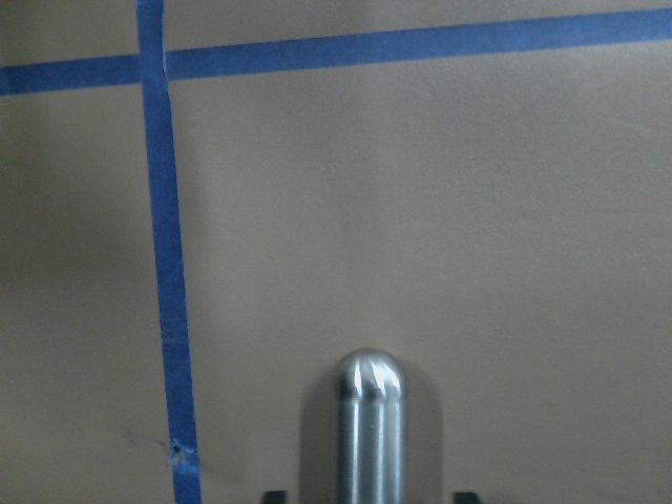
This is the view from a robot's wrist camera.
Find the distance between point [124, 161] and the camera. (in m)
The camera is 0.165 m from point [124, 161].
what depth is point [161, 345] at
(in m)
Somewhere near 0.168 m.
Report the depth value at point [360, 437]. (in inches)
6.2 in or so.
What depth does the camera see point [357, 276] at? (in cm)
Looks like 16.1 cm.
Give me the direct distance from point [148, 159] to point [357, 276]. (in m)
Best guess: 0.080 m.
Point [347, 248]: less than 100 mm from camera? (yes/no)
no
